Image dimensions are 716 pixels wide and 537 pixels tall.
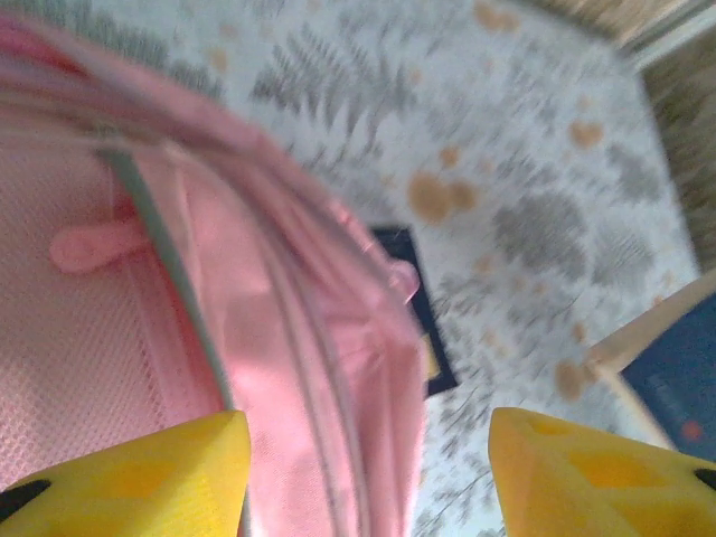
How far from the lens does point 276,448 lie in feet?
0.543

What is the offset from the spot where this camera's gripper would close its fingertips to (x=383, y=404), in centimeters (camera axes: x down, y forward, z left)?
(3.3, 12.2, -0.9)

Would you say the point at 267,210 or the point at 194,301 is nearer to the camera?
the point at 194,301

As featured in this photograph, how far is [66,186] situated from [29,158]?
0.041 feet

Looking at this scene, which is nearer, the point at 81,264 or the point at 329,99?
the point at 81,264

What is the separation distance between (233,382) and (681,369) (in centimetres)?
17.7

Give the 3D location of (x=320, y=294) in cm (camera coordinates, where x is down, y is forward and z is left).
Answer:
(1.3, 22.2, 2.1)

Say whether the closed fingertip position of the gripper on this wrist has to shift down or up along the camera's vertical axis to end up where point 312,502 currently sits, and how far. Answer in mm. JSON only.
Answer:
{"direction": "down", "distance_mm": 59}

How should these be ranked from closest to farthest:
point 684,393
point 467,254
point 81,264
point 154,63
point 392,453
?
point 81,264, point 684,393, point 392,453, point 154,63, point 467,254

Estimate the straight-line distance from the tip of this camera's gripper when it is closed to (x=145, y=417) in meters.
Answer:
0.079

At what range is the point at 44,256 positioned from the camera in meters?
0.129

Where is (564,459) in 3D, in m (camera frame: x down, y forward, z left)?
(0.031, 0.069, -0.033)

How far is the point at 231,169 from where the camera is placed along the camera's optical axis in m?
0.208

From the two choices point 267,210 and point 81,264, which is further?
point 267,210

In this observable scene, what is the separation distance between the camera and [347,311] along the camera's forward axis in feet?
0.734

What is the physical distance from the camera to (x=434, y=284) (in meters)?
0.356

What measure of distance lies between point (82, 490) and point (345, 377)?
0.162m

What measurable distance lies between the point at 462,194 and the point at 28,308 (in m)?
0.343

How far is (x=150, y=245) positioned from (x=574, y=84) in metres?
0.586

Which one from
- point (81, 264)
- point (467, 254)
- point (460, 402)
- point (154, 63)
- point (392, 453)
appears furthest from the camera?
point (467, 254)

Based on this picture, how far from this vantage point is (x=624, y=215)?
54.4 cm

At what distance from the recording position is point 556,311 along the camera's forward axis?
42.8 cm

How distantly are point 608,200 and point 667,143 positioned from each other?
0.909 ft

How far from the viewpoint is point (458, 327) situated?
35.7cm

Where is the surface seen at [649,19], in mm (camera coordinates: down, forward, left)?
(-387, 669, -446)

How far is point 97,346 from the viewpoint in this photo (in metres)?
0.131

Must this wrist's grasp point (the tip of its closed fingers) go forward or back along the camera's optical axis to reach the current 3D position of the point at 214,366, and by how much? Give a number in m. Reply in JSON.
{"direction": "forward", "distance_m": 0.057}
